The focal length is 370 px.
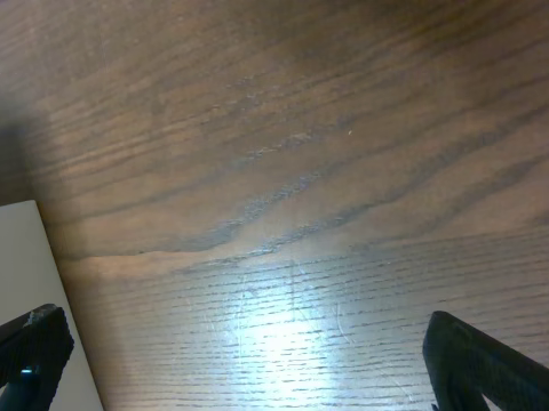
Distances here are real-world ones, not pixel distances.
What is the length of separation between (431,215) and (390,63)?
7.6 cm

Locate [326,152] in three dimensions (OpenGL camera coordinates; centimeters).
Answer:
(2.6, 2.7, -19.4)

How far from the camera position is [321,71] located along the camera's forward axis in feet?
0.615

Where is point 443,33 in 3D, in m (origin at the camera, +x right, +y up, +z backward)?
(0.075, 0.077, -0.173)

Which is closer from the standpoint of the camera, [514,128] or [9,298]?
[514,128]

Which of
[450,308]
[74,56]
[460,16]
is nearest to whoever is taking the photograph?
[460,16]

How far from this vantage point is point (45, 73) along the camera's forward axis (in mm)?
225

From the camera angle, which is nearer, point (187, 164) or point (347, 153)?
point (347, 153)

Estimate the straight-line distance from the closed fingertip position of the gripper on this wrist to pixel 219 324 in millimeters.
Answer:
141

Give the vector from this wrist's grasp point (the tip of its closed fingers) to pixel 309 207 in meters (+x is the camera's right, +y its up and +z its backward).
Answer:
(0.027, 0.034, -0.107)

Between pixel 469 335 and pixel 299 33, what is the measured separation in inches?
6.20

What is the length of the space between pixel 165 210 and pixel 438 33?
170 mm

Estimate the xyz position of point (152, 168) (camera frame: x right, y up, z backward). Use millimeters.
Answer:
(-74, 22, -219)

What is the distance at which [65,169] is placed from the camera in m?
0.235

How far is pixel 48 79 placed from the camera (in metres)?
0.226

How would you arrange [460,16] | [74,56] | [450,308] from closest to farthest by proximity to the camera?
1. [460,16]
2. [450,308]
3. [74,56]

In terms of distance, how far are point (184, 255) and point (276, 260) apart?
0.058 metres

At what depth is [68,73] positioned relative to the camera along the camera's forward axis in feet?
0.727

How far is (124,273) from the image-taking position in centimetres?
23.8

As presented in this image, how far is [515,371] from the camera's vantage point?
68 millimetres

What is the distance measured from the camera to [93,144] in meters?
0.226

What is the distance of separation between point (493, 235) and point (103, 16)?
241 mm

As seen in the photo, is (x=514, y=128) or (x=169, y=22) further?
(x=169, y=22)

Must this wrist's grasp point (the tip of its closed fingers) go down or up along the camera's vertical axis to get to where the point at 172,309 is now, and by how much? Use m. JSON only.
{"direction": "down", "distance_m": 0.033}

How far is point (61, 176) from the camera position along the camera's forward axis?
237 millimetres

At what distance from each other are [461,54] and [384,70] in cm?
3.2

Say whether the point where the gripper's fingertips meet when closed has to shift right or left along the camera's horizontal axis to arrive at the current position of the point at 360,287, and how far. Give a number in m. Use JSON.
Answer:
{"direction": "right", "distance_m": 0.054}
